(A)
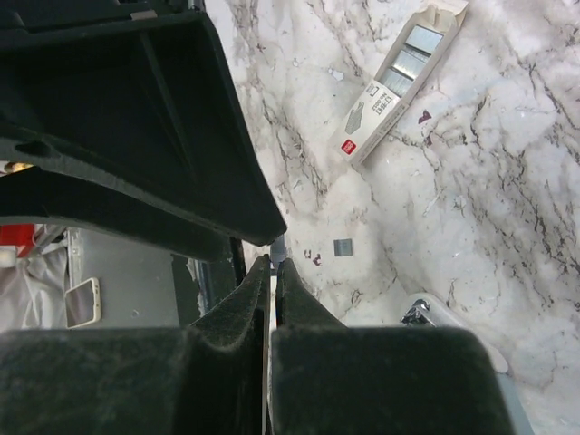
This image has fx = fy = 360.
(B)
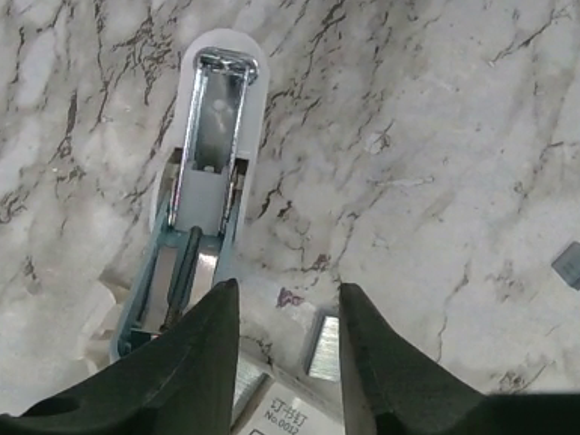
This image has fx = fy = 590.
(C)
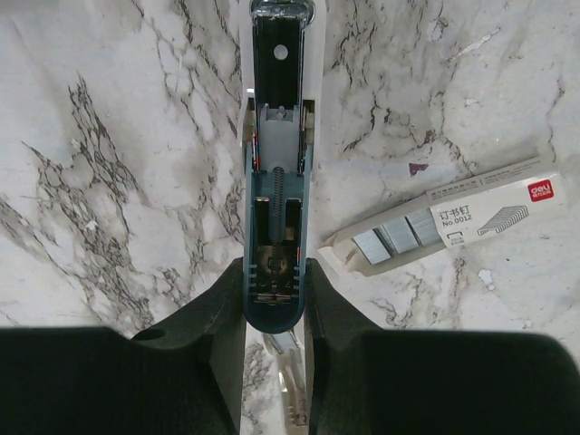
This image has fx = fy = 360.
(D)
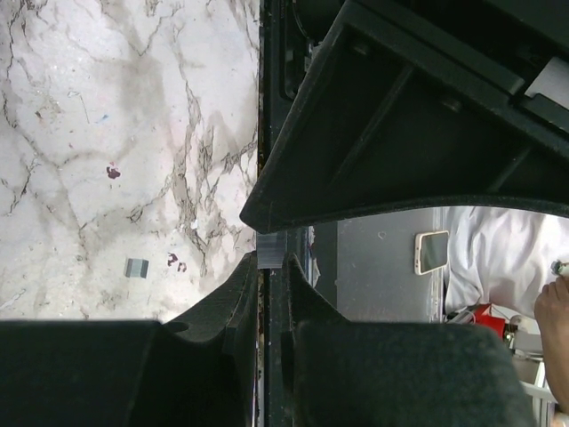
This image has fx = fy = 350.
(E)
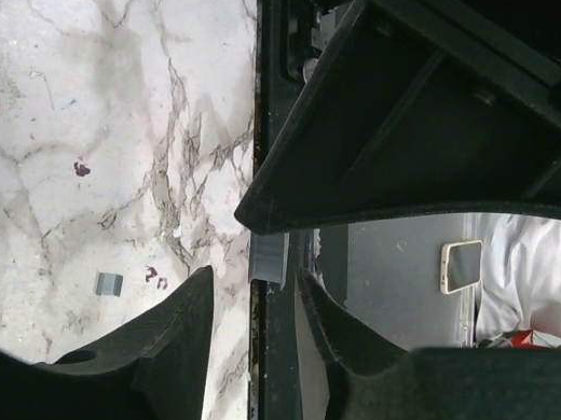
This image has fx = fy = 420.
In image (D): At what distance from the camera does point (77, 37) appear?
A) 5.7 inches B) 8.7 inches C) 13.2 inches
B
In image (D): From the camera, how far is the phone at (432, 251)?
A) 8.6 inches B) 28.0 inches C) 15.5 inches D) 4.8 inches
B
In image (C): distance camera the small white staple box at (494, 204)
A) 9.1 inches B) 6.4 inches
B
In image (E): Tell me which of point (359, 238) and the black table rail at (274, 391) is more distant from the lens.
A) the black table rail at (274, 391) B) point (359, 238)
B
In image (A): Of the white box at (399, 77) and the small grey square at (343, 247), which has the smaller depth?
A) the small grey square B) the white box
B
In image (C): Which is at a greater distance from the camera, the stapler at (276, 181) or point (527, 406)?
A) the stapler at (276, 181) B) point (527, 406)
A
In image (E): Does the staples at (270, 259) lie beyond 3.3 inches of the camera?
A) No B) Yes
B
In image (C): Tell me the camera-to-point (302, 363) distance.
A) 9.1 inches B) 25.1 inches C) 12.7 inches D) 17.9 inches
A
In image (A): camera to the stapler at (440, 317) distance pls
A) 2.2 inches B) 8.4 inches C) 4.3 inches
B
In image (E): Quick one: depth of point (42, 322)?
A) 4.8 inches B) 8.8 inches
B
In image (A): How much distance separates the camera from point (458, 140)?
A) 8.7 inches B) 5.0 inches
A
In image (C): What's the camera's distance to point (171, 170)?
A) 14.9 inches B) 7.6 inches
B
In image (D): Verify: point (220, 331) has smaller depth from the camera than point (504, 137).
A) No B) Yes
B
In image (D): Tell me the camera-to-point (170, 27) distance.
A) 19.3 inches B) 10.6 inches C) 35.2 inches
B
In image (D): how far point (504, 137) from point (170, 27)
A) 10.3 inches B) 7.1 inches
A
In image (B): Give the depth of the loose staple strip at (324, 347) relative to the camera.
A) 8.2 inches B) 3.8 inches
A
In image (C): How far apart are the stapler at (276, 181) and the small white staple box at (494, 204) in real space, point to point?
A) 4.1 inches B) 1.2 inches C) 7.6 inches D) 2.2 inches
A
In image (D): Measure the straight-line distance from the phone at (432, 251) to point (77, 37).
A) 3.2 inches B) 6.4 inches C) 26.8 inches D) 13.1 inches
C
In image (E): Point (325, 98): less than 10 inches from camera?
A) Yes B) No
A
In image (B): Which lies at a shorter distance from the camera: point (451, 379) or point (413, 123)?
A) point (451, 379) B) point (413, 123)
A
